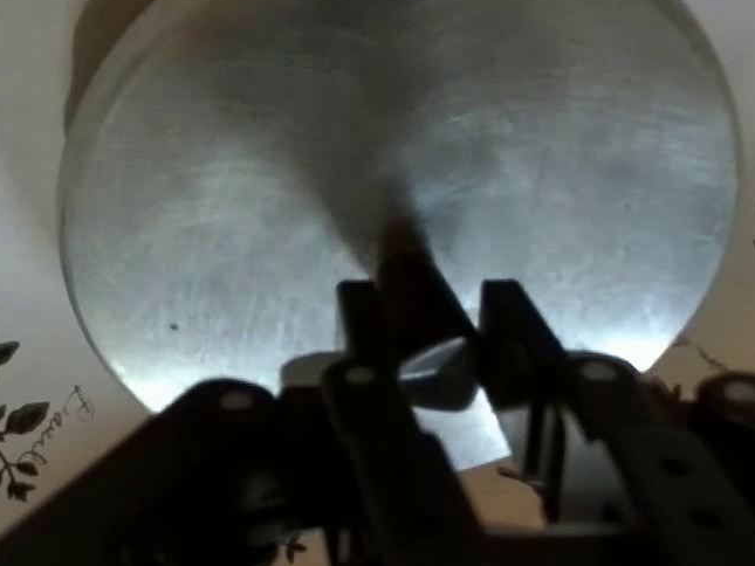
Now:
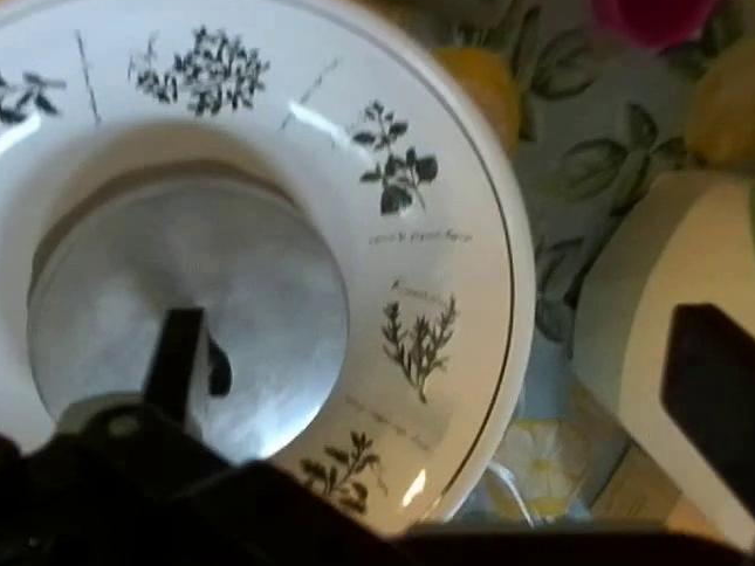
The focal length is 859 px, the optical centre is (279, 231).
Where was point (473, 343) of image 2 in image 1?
out of view
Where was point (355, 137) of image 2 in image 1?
out of view
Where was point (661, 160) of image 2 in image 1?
out of view
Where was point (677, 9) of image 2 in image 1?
out of view
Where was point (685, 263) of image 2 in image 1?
out of view
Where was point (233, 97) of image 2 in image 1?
out of view
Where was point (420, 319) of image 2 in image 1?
out of view
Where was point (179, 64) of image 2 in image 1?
out of view
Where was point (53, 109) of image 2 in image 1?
out of view
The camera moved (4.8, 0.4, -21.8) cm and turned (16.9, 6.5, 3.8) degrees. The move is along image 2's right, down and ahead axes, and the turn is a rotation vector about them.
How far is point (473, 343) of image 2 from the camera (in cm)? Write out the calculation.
Same point in image 1: out of view, so can't triangulate
Estimated depth ~ 42.5 cm
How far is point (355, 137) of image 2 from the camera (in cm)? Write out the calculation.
Same point in image 1: out of view, so can't triangulate
Estimated depth ~ 40.7 cm
